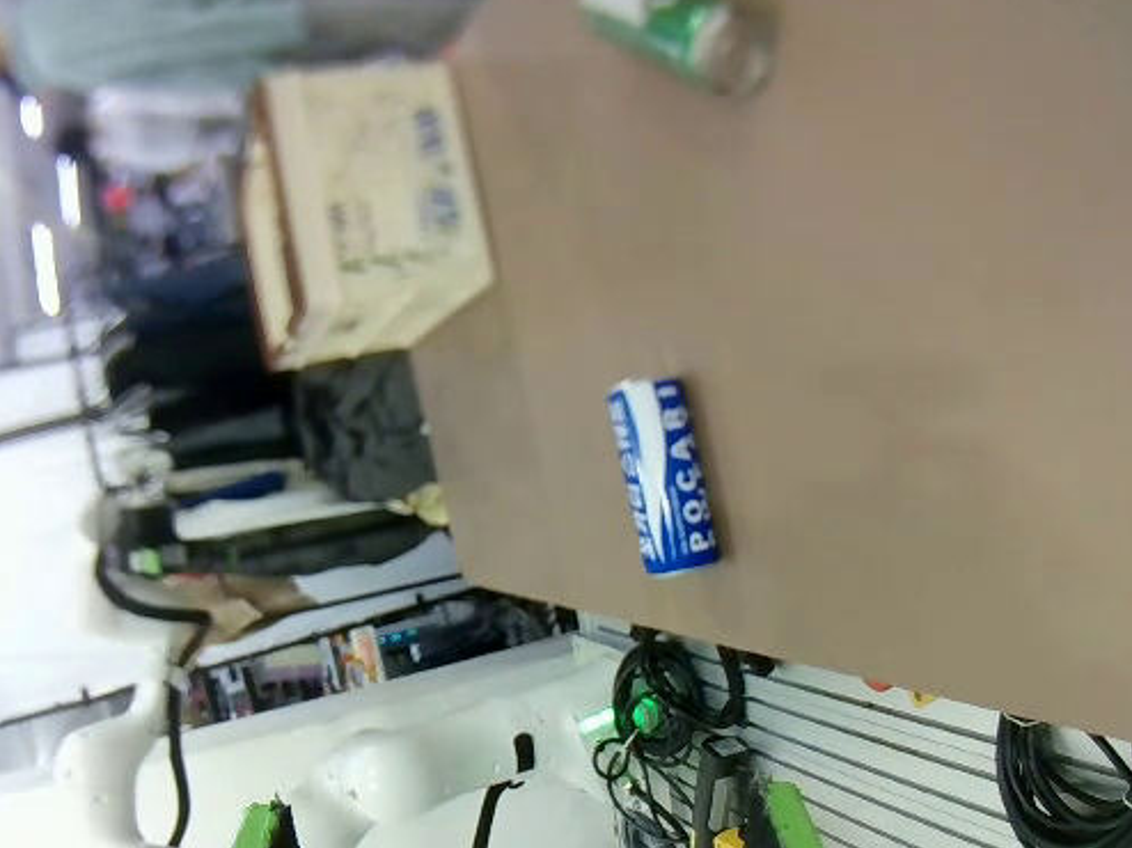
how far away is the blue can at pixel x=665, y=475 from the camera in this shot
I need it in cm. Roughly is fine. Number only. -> 54
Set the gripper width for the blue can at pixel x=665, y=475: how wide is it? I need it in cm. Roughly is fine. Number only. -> 5
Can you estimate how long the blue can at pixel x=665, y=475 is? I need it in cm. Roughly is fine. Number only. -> 13
